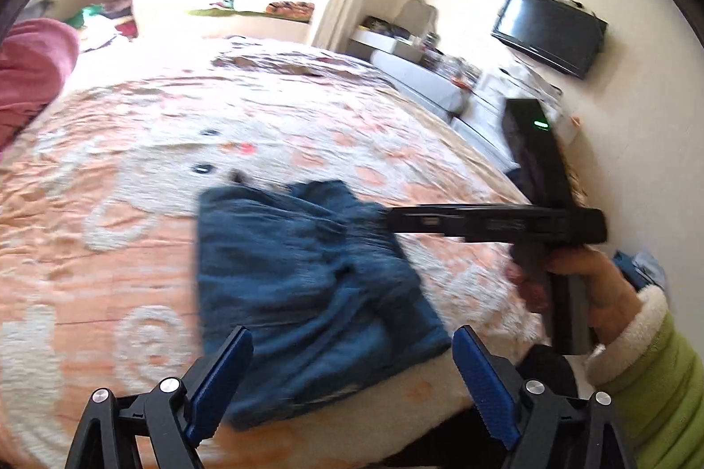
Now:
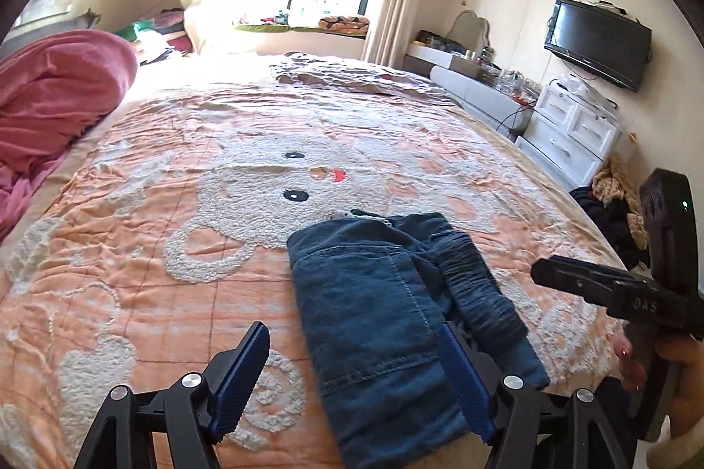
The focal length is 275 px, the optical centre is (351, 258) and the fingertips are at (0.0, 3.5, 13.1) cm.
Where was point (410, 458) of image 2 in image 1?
[286, 413]
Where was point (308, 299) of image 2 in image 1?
[201, 261]
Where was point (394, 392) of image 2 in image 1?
[264, 347]
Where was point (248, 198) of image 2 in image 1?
[160, 174]
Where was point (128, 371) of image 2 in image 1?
[50, 334]
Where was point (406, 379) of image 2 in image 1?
[275, 332]
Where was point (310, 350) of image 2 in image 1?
[198, 305]
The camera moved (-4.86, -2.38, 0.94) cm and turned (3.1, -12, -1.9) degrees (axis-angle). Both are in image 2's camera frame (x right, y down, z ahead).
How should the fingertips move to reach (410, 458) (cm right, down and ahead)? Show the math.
Match in image 1: (286, 413)
Lens distortion: too large to triangulate
Depth by eye ≈ 13.0 cm
Right of the camera ≈ 3.6 cm
Down from the camera ≈ 12.1 cm
Offset = (right, down, depth) − fingertips = (3.6, 12.1, 13.0) − (0.0, 3.5, 13.1) = (3.6, 8.6, -0.1) cm
Between the fingers? no
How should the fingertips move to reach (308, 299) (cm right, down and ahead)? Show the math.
Match in image 1: (201, 261)
Lens distortion: too large to triangulate
Depth by eye ≈ 18.6 cm
Right of the camera = (x − centre x) × depth ÷ focal length = (308 − 351) × 18.6 ÷ 275 = -2.9 cm
Down from the camera = (y − centre y) × depth ÷ focal length = (299 − 258) × 18.6 ÷ 275 = 2.8 cm
Offset = (right, down, depth) − fingertips = (-2.9, 2.8, 18.6) − (0.0, 3.5, 13.1) = (-2.9, -0.7, 5.5) cm
Between the fingers? no
